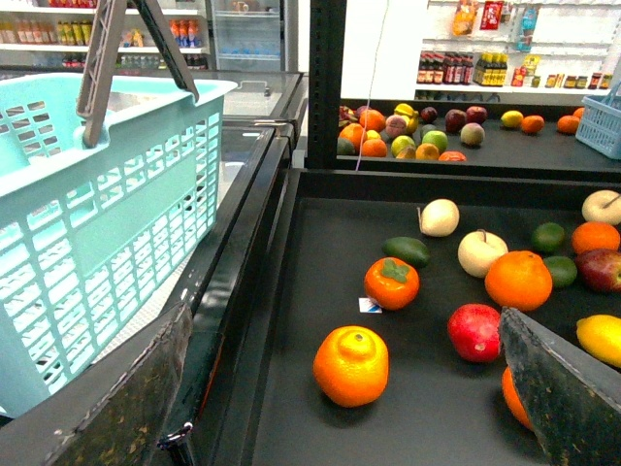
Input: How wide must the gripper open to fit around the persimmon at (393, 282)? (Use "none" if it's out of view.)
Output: 8.3 cm
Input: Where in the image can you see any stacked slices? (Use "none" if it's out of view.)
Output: none
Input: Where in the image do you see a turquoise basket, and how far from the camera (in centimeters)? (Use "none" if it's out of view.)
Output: (98, 223), 28.8 cm
